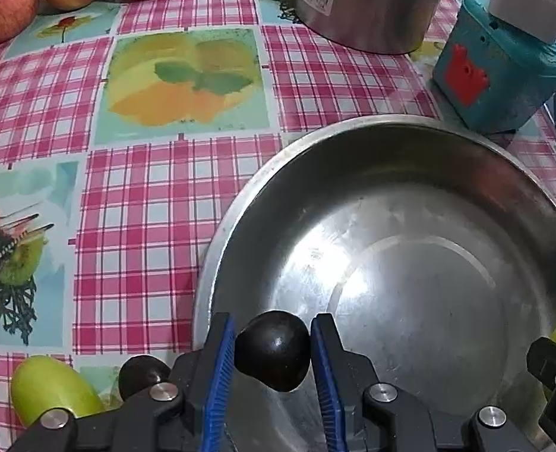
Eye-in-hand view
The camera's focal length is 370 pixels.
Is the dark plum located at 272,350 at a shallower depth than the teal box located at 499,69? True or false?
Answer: true
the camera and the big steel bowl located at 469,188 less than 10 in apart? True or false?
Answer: true
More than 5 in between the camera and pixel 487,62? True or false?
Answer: true
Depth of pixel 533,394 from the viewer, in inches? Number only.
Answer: 6.3
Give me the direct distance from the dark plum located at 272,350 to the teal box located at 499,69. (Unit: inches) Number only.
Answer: 8.6
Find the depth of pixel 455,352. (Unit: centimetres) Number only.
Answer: 17.4
